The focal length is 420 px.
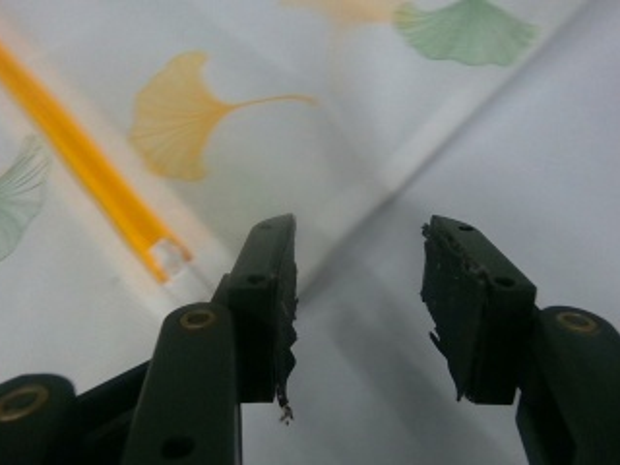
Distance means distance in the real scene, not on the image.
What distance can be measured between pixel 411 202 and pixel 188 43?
4.40 inches

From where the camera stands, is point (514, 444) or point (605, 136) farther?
point (605, 136)

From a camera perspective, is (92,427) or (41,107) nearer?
(92,427)

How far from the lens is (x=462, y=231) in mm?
94

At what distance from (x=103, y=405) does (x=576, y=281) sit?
14.8cm

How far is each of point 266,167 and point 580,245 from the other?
11.7 cm

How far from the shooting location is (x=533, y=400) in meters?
0.068

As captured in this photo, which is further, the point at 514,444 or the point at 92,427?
the point at 514,444

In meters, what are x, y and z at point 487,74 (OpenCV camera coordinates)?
(0.072, -0.065, 0.170)

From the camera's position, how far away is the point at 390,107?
165 millimetres

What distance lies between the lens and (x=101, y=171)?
0.514 feet

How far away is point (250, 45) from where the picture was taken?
0.569 feet

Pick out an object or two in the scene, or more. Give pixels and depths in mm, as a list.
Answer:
- zipper (64, 136): 161 mm

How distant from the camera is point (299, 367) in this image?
136 millimetres

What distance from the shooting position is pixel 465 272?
0.081m

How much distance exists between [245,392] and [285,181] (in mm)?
92

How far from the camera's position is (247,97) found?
166mm

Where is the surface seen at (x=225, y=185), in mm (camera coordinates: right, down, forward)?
(-31, -17, 155)
